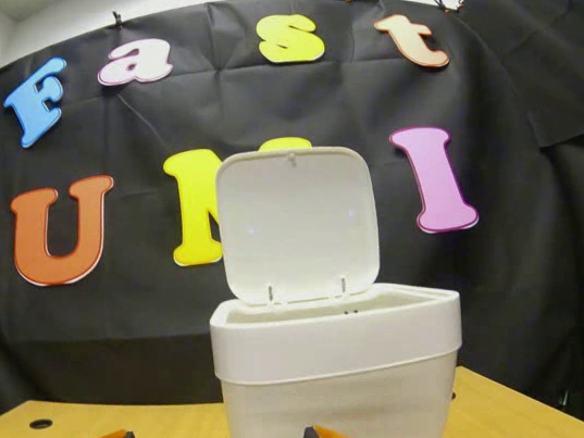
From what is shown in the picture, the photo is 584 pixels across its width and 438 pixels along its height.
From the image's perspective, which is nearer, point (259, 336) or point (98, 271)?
point (259, 336)

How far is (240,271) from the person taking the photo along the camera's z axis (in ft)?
1.195

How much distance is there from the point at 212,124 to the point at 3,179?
55.6 cm

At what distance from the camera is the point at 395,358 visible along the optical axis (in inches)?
7.51

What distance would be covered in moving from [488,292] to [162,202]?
78.6 cm

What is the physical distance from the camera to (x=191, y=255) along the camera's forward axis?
27.19 inches

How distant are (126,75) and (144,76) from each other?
0.051 metres

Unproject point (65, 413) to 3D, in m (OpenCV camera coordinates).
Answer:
(-0.445, 0.427, 0.480)

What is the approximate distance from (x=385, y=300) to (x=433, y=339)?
0.484ft

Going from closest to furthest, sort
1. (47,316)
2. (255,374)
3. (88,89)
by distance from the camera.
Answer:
(255,374) < (47,316) < (88,89)

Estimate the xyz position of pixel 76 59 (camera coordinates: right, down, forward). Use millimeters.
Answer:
(-579, -591, 795)

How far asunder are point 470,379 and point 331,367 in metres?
0.612

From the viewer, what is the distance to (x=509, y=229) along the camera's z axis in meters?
0.752

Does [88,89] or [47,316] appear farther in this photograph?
[88,89]

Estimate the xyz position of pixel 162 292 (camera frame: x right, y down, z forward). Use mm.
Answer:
(-260, 165, 652)

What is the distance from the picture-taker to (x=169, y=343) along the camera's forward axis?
0.611 metres

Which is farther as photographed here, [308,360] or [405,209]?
[405,209]

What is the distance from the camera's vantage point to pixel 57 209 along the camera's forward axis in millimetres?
676

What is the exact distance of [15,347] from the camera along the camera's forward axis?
0.554 meters

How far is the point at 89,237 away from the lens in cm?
67.2

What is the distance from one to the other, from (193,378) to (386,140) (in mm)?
744

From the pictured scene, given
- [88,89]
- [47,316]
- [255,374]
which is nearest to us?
[255,374]

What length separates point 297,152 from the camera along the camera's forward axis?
15.42 inches
